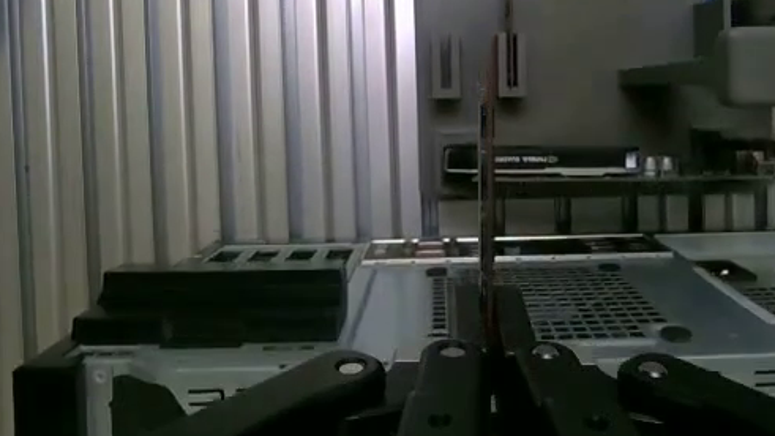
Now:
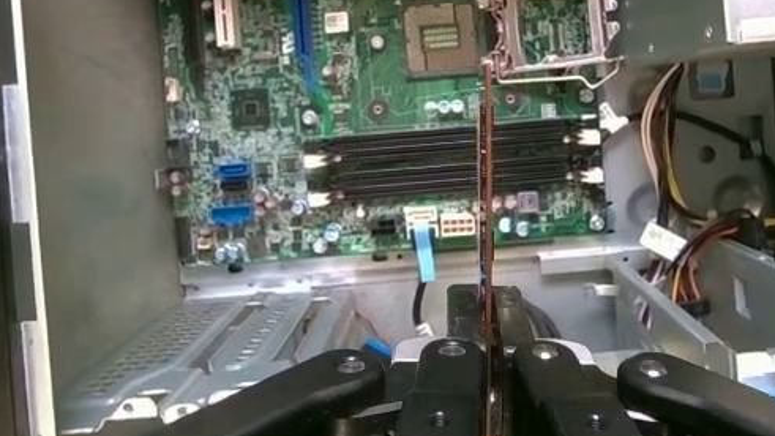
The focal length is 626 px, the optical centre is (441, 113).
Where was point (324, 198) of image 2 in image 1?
out of view
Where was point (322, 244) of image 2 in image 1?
out of view
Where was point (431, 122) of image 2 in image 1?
out of view
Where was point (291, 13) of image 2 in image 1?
hidden
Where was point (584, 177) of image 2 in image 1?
out of view
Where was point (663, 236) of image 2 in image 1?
out of view
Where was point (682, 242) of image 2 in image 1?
out of view
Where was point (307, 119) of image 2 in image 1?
out of view
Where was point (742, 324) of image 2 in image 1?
out of view
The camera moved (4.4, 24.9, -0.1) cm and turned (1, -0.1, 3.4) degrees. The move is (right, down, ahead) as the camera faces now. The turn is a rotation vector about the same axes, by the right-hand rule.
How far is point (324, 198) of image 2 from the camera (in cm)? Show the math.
Same point in image 1: out of view, so can't triangulate
Estimated depth: about 33.9 cm
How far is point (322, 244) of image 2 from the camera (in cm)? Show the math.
Same point in image 1: out of view, so can't triangulate
Estimated depth: about 35.3 cm
